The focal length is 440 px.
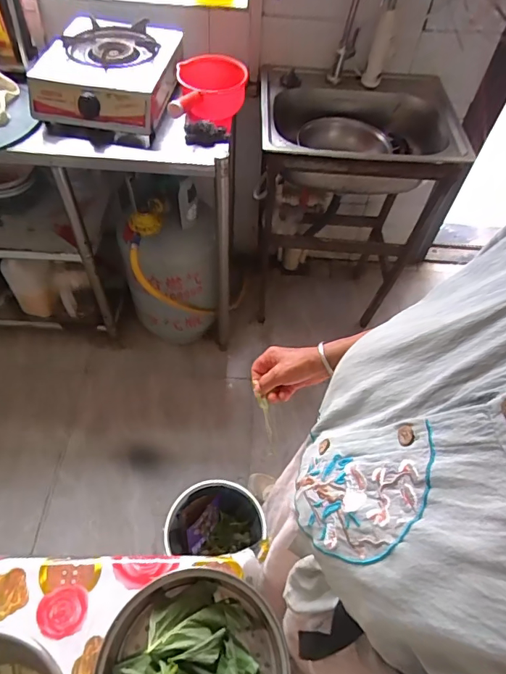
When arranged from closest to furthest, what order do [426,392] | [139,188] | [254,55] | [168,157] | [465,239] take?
[426,392] < [168,157] < [139,188] < [254,55] < [465,239]

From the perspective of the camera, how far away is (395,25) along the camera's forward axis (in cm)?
122.5

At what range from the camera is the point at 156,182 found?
4.268 ft

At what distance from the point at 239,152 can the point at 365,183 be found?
0.64m

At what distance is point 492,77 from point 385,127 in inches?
16.22

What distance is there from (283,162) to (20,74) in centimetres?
74.6

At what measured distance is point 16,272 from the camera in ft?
4.65

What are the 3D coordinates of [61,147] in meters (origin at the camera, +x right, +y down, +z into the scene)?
(-0.458, -0.453, 1.057)

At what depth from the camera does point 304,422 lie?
5.014ft

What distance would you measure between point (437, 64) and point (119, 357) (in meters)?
1.45

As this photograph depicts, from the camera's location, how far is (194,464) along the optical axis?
146.7 centimetres

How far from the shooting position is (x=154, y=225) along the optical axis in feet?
3.70

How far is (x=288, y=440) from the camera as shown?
1518 mm

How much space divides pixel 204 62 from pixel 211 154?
0.25m

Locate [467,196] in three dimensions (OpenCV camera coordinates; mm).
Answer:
(1020, -671, 2109)

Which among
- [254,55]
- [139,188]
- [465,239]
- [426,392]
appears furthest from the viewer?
[465,239]

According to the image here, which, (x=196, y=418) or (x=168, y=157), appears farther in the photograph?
(x=196, y=418)

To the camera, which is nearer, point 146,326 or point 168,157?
point 168,157

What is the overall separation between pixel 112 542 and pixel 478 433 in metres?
1.33

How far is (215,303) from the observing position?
156.5 cm

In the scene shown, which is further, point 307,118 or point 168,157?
point 307,118

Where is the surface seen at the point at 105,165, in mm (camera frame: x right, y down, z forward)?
(-355, -412, 1065)

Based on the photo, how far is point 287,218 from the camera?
170.4 cm
